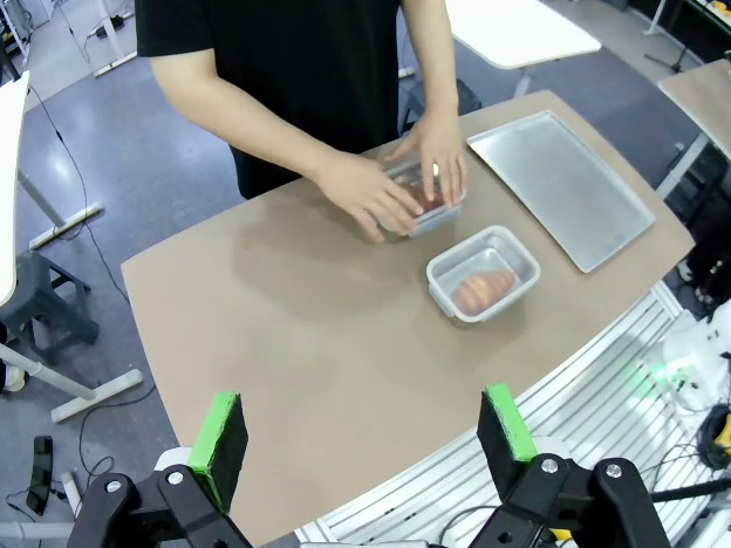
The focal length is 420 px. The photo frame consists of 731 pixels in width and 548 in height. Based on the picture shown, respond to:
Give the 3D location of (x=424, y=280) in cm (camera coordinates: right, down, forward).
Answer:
(10.8, 1.2, 76.9)

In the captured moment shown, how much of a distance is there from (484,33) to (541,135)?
1.712 feet

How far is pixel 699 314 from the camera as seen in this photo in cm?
171.5

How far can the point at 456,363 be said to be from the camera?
2.280 feet

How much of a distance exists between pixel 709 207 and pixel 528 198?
2.283 m

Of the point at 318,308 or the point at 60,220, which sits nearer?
the point at 318,308

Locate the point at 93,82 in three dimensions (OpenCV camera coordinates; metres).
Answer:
(-2.031, -1.444, 2.491)

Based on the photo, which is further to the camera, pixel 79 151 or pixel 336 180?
pixel 79 151

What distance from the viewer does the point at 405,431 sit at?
639mm

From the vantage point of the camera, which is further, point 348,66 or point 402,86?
point 402,86

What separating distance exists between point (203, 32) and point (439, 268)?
56.9 centimetres

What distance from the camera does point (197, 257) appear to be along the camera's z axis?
0.783 meters

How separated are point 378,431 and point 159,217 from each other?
1724mm

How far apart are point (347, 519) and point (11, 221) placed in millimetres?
1098

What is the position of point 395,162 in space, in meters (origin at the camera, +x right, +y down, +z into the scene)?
(0.059, -0.221, 0.820)

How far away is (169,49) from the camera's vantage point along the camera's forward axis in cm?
55.6

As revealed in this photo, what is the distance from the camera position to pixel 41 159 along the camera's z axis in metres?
2.117

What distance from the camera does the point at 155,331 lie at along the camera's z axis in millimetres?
708

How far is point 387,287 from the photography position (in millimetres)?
760

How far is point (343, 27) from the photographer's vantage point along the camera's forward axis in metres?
0.666

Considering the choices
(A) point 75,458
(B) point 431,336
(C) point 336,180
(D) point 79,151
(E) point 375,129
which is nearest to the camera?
(C) point 336,180

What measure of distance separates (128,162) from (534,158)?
2.117 metres

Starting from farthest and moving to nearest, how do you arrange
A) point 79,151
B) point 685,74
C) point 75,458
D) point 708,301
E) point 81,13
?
point 81,13, point 79,151, point 708,301, point 685,74, point 75,458
